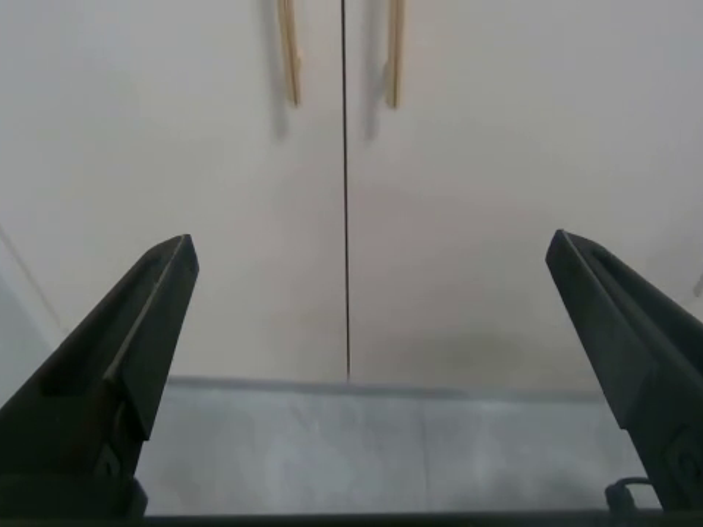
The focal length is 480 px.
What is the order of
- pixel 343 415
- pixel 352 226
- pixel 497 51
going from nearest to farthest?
pixel 497 51 < pixel 352 226 < pixel 343 415

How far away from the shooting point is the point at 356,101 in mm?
432

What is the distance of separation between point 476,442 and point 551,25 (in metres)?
0.65

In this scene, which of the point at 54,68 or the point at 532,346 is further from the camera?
the point at 532,346

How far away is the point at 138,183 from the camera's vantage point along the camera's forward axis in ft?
1.63

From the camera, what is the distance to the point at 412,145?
46.1 cm

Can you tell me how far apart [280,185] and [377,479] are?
51.6 cm

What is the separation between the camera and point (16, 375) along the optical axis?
636mm

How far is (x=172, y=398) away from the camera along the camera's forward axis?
0.86m

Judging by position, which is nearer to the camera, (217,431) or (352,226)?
(352,226)

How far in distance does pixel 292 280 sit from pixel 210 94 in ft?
0.80

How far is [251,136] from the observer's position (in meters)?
0.46

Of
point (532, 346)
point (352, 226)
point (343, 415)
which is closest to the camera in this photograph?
point (352, 226)

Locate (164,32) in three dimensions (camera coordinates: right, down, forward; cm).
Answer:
(-15.5, -19.1, 39.2)

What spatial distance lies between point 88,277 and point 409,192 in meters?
0.41

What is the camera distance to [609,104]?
0.43 m

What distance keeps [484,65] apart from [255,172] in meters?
0.24

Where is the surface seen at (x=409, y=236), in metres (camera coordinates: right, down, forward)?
(0.064, -0.030, 0.540)

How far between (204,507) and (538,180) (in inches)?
26.15

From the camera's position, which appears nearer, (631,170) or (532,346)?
(631,170)

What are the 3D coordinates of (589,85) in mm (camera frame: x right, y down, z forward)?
(205, -154, 416)

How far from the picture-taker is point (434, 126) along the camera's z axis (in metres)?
0.45

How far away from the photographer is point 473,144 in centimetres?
45.8
